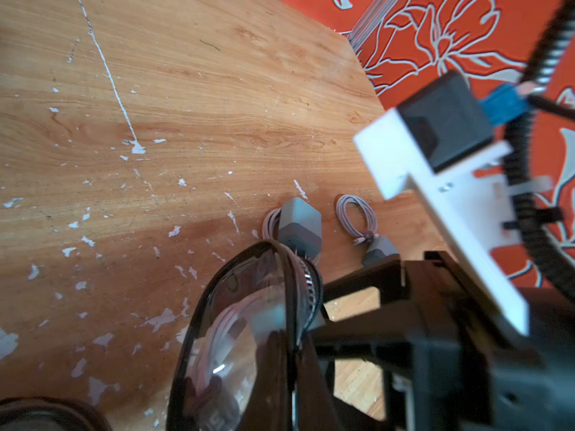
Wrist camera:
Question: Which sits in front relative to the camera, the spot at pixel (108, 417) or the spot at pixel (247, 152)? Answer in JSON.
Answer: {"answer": "spot at pixel (108, 417)"}

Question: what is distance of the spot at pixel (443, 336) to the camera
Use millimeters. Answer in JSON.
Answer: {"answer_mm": 82}

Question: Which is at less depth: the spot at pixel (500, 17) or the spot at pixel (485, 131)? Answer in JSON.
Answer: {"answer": "spot at pixel (485, 131)"}

